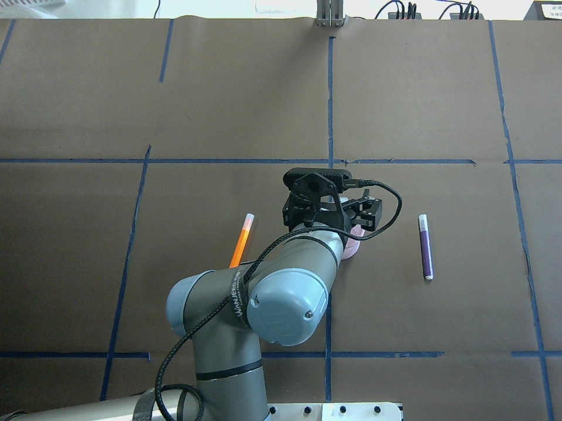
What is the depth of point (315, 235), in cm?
49.0
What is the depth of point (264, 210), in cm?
85.7
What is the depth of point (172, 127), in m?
0.926
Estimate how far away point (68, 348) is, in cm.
75.4
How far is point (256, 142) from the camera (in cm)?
91.2
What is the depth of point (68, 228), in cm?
83.3
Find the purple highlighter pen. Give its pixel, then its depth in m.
(423, 219), 0.852 m
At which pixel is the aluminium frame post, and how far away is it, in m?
(329, 13), 0.992 m
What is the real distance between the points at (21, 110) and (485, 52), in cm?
109.6
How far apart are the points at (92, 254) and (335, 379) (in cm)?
53.9
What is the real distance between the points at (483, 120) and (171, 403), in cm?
82.6
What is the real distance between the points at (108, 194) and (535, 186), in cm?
91.0
